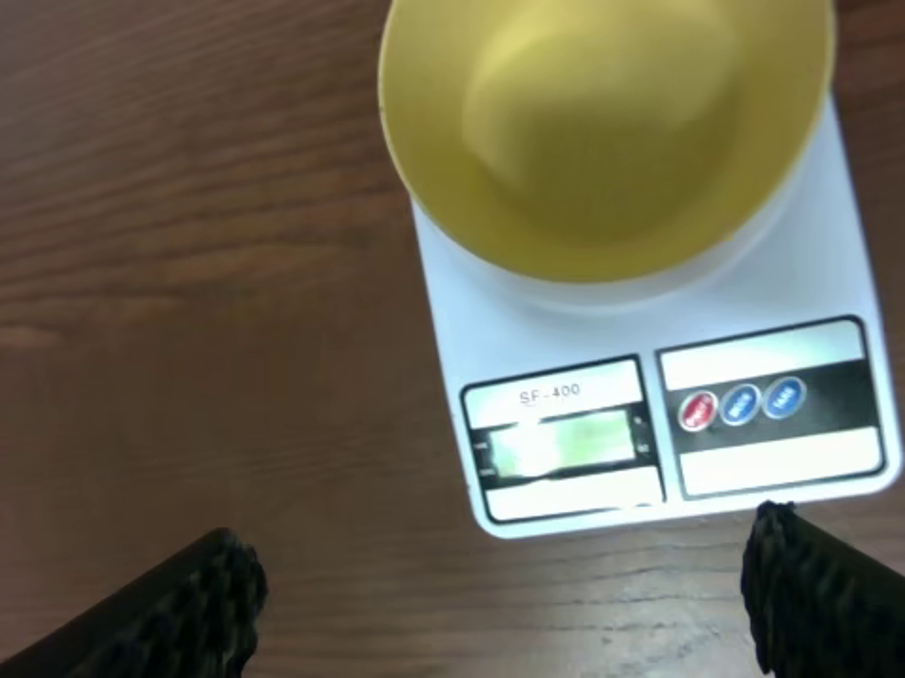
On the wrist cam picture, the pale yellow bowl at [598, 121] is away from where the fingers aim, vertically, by 0.049 meters up.
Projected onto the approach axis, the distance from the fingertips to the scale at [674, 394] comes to 0.115 meters.
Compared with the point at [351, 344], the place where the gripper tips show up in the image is lower.
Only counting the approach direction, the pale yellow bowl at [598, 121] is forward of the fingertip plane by 0.138 meters.
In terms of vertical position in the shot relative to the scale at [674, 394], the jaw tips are further down.
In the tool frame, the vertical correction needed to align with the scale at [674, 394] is 0.039 meters down.
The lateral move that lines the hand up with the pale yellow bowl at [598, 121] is 0.033 meters right.
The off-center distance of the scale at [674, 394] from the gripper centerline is 0.062 meters right.
